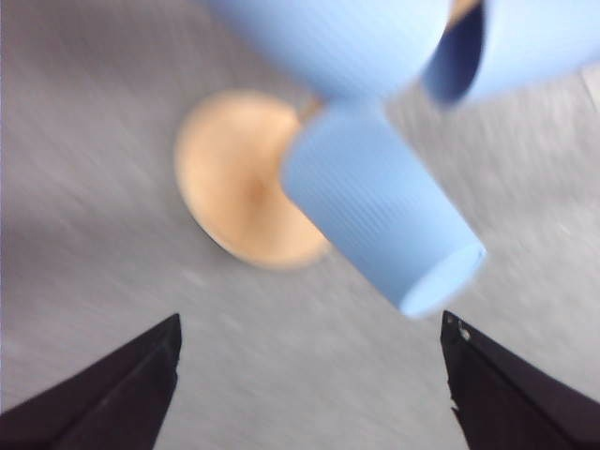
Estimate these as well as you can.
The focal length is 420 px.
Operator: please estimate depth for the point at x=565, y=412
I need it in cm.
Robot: 7.8
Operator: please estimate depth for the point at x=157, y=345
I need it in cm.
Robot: 10.5
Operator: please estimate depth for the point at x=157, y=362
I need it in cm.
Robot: 10.5
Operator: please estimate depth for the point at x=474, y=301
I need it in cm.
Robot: 47.2
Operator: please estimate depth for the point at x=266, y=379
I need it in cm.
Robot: 33.3
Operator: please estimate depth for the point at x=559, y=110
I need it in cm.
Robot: 71.2
